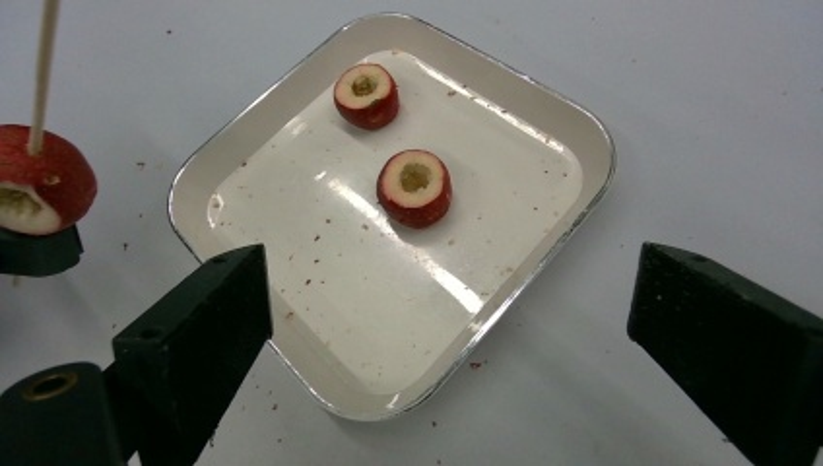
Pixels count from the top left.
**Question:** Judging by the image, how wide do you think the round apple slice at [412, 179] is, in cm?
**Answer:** around 2.9 centimeters

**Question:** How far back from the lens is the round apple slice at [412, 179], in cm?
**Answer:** around 17.1 centimeters

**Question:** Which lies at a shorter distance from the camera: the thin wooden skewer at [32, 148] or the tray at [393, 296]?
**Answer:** the thin wooden skewer

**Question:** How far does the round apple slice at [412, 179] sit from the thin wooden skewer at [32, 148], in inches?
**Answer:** around 4.7 inches

